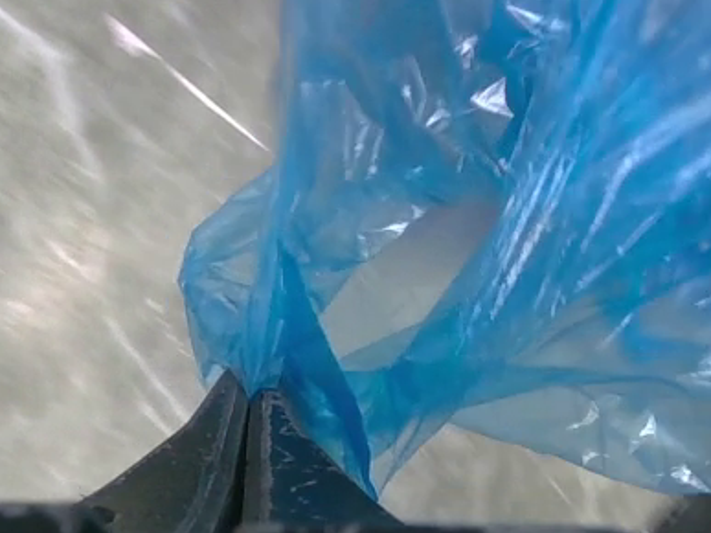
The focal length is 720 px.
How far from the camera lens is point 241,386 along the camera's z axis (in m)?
0.130

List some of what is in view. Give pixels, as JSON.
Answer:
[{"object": "film", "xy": [563, 188]}]

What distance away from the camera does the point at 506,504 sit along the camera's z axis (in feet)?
1.412

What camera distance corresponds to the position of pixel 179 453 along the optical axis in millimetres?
95

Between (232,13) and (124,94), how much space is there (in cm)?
7.0

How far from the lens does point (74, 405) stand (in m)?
0.362

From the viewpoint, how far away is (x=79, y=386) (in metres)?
0.363

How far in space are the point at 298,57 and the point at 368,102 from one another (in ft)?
0.147

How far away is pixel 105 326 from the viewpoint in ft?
1.196

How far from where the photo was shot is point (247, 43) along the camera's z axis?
37.7 centimetres

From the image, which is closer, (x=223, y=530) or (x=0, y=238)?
(x=223, y=530)

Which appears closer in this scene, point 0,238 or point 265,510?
point 265,510

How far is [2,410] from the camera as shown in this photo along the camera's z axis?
0.353 metres

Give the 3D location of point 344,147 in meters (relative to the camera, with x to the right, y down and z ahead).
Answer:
(-0.006, -0.060, 0.370)

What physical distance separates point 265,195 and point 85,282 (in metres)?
0.104

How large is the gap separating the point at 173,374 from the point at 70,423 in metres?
0.060

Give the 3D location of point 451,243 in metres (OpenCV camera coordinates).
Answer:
(0.049, -0.012, 0.384)

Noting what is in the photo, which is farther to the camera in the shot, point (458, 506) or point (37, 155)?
point (458, 506)
